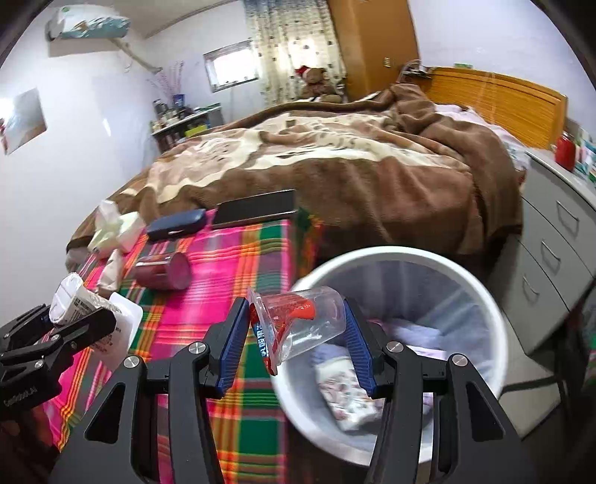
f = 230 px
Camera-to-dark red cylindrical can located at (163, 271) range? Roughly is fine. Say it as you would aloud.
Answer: Twenty-six centimetres
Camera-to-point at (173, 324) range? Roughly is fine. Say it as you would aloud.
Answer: Twenty-five centimetres
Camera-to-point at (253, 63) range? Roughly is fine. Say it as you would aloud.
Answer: One hundred ninety-one centimetres
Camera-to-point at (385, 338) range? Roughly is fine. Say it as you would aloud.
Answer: Eight centimetres
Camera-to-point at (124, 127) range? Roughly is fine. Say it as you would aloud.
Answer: One hundred forty-nine centimetres
